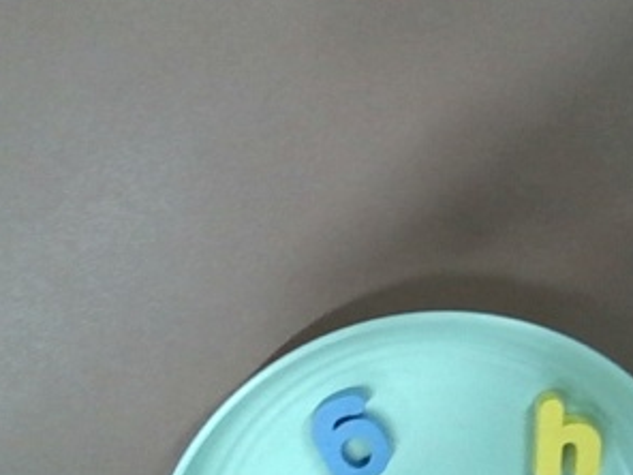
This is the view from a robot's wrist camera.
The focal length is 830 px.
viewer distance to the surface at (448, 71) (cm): 28.3
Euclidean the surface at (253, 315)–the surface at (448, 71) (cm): 10.9
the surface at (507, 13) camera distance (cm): 27.9
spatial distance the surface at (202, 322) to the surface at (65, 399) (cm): 5.7
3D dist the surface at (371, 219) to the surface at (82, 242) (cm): 10.0
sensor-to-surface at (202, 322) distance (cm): 30.0
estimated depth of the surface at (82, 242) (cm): 29.7
